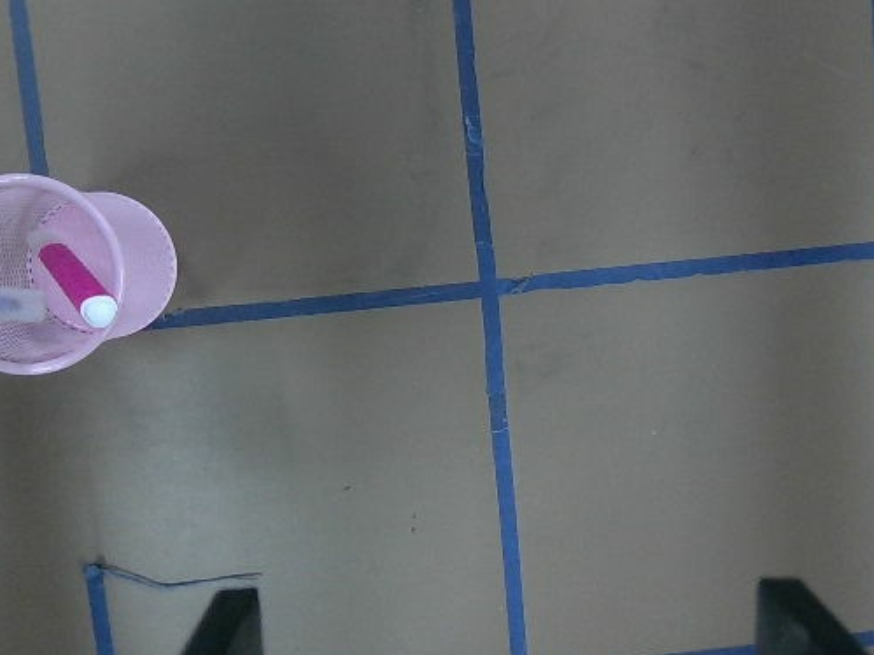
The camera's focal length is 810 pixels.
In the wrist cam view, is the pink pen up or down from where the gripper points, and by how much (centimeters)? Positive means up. 3.8
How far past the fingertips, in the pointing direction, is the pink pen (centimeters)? 19.7
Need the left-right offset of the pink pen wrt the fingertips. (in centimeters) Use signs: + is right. -16.3
